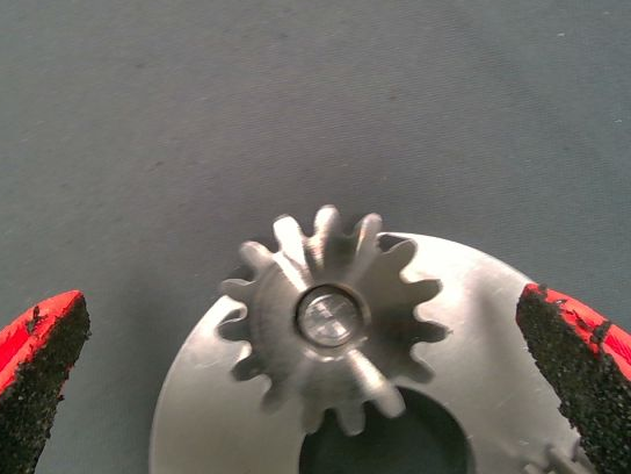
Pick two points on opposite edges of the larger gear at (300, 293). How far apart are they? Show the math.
Actual size ≈ 5.0 cm
Edges: (242, 245), (400, 375)
Apparent size = √((400 − 242)² + (375 − 245)²) = 205 px
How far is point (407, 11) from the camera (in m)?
0.137
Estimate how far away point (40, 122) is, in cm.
14.2
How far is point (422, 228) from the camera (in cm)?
13.4
